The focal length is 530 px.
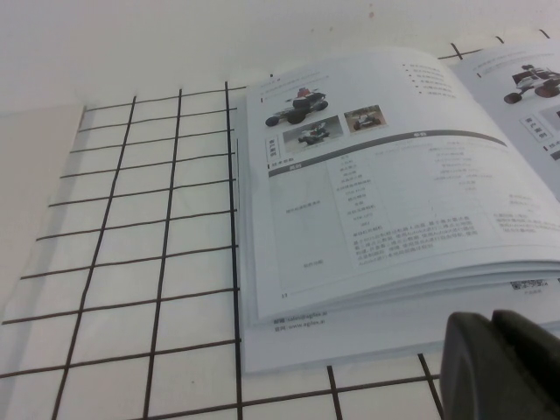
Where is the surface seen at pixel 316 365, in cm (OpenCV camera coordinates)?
(1.9, 7.2, 25.9)

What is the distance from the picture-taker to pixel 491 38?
52.0cm

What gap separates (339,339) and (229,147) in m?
0.209

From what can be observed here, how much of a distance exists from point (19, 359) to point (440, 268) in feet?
0.738

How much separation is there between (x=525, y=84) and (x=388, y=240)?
22.8 cm

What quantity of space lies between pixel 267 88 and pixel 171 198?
154 millimetres

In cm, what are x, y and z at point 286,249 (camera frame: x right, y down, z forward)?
(0.6, 1.9, 31.1)

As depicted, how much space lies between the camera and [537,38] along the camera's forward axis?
0.512m

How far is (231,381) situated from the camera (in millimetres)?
258

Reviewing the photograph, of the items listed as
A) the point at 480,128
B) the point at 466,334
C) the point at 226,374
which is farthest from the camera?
the point at 480,128

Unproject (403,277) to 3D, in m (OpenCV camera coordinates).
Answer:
(0.064, 0.030, 0.267)

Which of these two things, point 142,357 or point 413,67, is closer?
point 142,357

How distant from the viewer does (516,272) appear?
272mm

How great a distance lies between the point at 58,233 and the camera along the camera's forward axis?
14.28 inches

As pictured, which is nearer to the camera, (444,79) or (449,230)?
(449,230)

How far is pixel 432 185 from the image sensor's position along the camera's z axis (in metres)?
0.313

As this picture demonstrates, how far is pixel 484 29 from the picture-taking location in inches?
20.78

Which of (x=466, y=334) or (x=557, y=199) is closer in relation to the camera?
(x=466, y=334)

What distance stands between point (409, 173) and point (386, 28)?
0.244 meters

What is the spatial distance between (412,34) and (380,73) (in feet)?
0.382

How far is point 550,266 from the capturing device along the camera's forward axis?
0.268m

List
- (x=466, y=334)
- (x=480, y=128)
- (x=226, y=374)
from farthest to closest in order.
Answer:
(x=480, y=128) > (x=226, y=374) > (x=466, y=334)

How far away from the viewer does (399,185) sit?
1.040 ft
